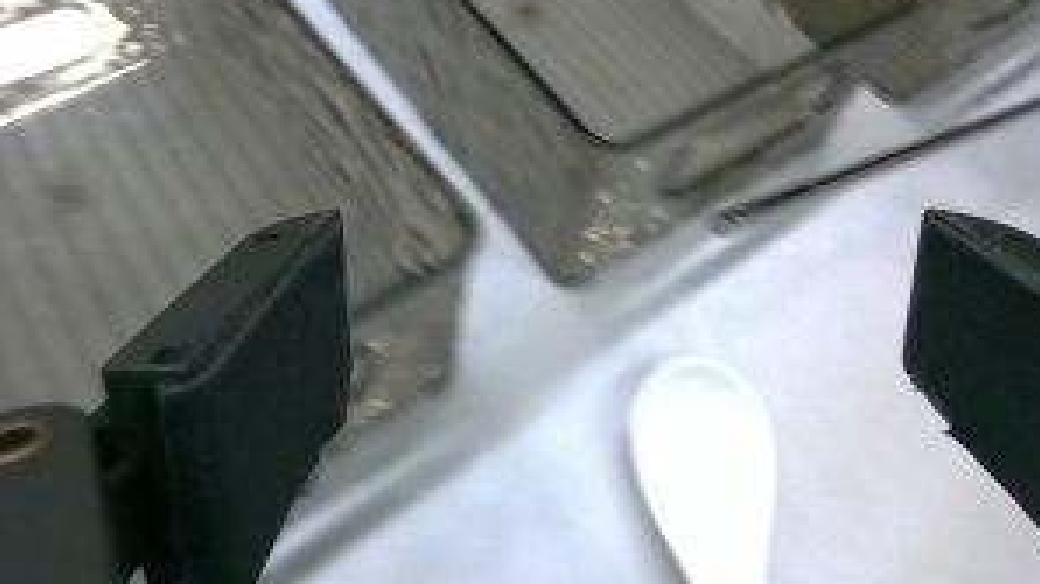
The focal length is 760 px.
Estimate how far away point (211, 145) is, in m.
0.28
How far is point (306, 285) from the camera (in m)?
0.08
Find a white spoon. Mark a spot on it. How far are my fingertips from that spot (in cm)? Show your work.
Where the fingertips would meet: pixel (635, 250), depth ≈ 11.4 cm
White spoon: pixel (702, 421), depth ≈ 23.6 cm
Forward = object depth - fingertip depth = 23.6 - 11.4 = 12.2 cm
Right of the fingertips ≈ 3.1 cm
Down from the fingertips ≈ 6.1 cm
Total distance = √(forward² + right² + down²) = √(12.2² + 3.1² + 6.1²) = 14.0 cm
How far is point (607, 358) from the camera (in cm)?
25.2
